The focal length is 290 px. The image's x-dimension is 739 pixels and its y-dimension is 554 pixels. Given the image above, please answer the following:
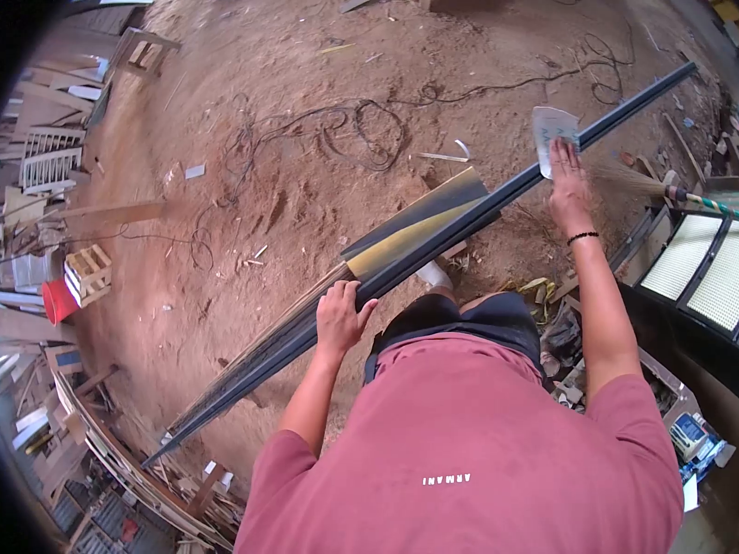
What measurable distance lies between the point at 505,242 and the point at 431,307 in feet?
2.43

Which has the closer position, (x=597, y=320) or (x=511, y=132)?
(x=597, y=320)

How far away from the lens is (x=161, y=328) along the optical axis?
1.76 m

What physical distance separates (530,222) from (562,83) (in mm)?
810

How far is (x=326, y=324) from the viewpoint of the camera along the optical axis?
22.41 inches

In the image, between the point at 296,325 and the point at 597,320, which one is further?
the point at 296,325

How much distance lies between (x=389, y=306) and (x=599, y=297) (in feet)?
3.72

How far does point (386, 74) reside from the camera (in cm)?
111.8

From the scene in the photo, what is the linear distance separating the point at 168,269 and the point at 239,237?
0.69 m

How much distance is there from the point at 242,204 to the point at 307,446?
52.82 inches

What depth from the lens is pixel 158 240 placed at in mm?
1537

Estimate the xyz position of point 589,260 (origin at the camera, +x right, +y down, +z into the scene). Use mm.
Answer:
(368, -32, 373)

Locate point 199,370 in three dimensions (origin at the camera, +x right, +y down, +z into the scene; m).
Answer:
(-1.282, 0.666, 1.753)

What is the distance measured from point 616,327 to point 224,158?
1.72 m

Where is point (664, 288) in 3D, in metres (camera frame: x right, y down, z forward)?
(1.158, 0.033, 0.661)

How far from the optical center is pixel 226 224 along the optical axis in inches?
56.60

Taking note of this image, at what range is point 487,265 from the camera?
132.1 centimetres

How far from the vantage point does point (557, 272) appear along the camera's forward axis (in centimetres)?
123.0

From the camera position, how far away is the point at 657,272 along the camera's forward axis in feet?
2.40

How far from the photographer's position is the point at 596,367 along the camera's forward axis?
0.30 metres

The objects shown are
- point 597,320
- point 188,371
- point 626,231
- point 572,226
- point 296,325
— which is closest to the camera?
point 597,320

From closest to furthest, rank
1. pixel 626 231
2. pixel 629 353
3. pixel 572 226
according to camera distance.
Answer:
1. pixel 629 353
2. pixel 572 226
3. pixel 626 231

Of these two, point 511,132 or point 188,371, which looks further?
point 188,371
